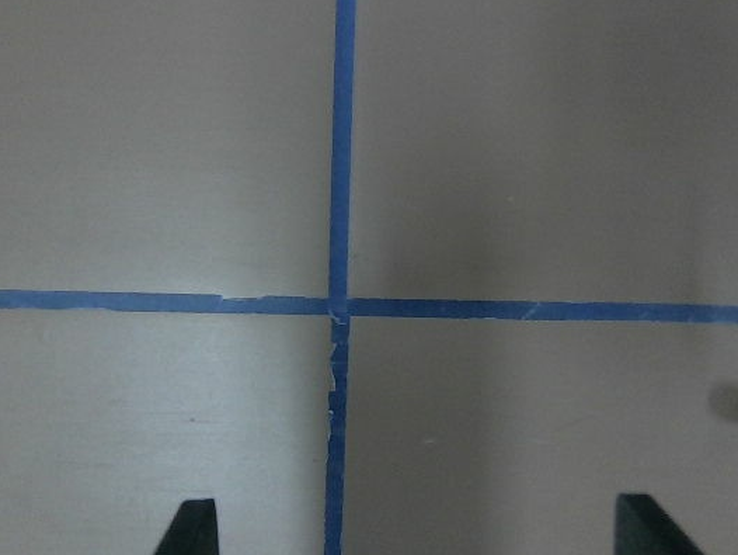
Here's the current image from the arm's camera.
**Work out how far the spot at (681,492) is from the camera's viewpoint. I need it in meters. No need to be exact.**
0.37 m

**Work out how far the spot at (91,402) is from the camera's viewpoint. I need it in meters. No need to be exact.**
0.35 m

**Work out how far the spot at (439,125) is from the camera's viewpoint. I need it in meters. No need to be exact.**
0.34 m

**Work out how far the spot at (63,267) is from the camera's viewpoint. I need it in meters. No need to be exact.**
0.35 m

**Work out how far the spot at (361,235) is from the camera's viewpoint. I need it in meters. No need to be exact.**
0.35 m

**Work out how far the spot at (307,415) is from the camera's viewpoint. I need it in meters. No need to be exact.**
0.36 m

